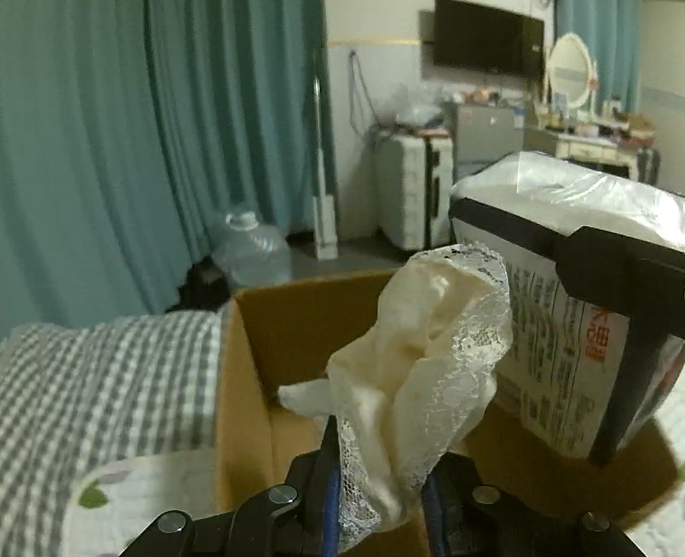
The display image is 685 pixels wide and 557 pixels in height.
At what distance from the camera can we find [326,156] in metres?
1.939

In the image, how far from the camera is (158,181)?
1.618 meters

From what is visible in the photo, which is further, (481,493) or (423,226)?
(423,226)

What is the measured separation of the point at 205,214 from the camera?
6.409 ft

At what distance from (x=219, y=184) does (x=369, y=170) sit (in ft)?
2.746

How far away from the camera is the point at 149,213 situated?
1.483 m

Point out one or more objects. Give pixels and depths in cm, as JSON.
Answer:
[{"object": "grey-and-white checked blanket", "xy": [85, 386], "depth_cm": 31.0}, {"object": "open brown cardboard box", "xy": [263, 344], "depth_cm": 23.7}]

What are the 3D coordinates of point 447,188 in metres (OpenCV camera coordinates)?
(0.491, -0.445, 1.667)

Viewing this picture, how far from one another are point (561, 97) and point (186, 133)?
218.1 centimetres

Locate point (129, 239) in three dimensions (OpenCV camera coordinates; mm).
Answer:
(-840, -181, 1257)

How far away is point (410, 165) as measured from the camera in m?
1.589

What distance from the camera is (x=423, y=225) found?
1759 mm

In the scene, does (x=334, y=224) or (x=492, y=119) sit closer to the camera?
(x=492, y=119)

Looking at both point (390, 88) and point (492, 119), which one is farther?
point (390, 88)

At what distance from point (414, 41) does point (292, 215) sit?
123.6 cm

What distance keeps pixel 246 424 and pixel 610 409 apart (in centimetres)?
17.5

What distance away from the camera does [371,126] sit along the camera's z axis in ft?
6.170

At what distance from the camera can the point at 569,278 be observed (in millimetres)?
77
